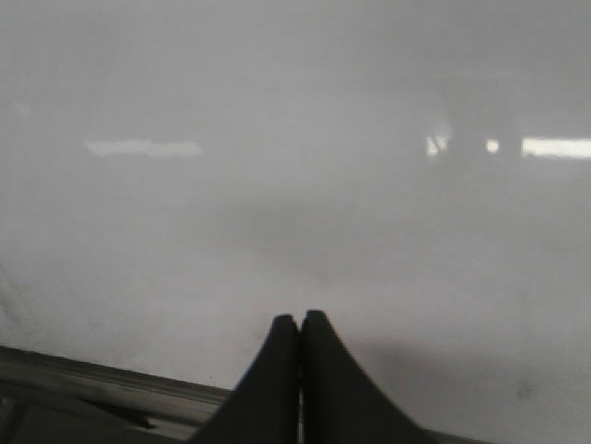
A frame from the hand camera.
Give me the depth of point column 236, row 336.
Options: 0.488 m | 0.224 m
0.224 m
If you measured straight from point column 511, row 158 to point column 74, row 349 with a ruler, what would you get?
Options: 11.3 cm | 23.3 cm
23.3 cm
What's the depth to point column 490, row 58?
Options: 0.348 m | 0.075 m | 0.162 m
0.162 m
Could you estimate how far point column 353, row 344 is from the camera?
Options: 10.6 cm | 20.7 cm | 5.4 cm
20.7 cm
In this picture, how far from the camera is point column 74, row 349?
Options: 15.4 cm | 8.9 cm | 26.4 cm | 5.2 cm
26.4 cm
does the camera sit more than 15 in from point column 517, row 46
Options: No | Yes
No
